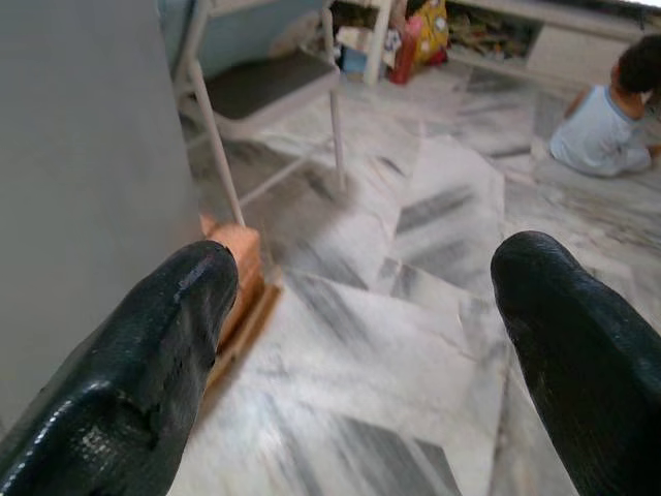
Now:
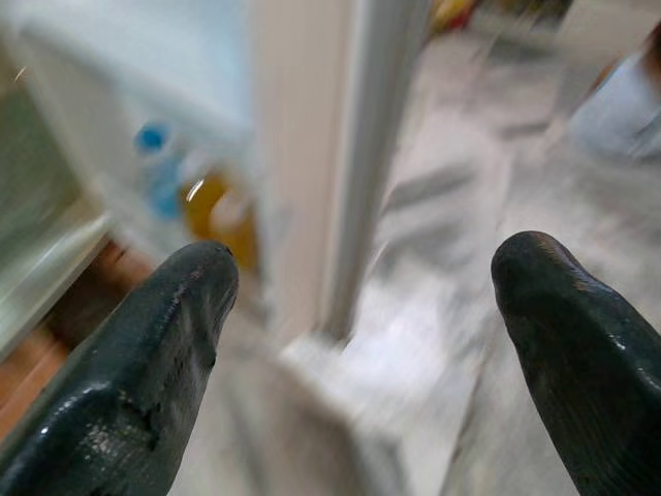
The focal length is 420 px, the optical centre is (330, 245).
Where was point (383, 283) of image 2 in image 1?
[406, 297]
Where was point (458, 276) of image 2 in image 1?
[473, 287]
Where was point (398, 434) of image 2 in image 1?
[441, 436]
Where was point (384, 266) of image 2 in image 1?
[404, 282]
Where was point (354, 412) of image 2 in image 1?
[396, 421]
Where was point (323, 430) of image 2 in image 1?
[369, 440]
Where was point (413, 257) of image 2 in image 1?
[430, 272]
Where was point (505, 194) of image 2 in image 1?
[503, 211]
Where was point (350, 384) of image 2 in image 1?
[389, 395]
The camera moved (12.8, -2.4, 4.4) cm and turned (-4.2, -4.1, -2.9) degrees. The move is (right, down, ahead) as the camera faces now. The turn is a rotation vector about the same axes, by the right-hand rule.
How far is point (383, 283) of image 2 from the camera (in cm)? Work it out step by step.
Same point in image 1: (406, 297)
Lens distortion: small
Without the rotation = (406, 297) rotated by (4.2, 4.1, 2.9) degrees = (435, 271)
Disparity in x = 435 - 383 = 52 px
Pixels from centre = 435 - 330 = 105 px
Depth = (focal length * move right - pixels from centre * move ahead) / disparity = (420 * 12.8 - 105 * 4.4) / 52 = (5376 - 462) / 52 = 4914 / 52 = 94.5 cm
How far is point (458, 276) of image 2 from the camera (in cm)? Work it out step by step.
Same point in image 1: (473, 287)
Lens distortion: small
Without the rotation = (473, 287) rotated by (4.2, 4.1, 2.9) degrees = (505, 265)
Disparity in x = 505 - 458 = 47 px
Pixels from centre = 505 - 330 = 175 px
Depth = (focal length * move right - pixels from centre * move ahead) / disparity = (420 * 12.8 - 175 * 4.4) / 47 = (5376 - 770) / 47 = 4606 / 47 = 98.0 cm
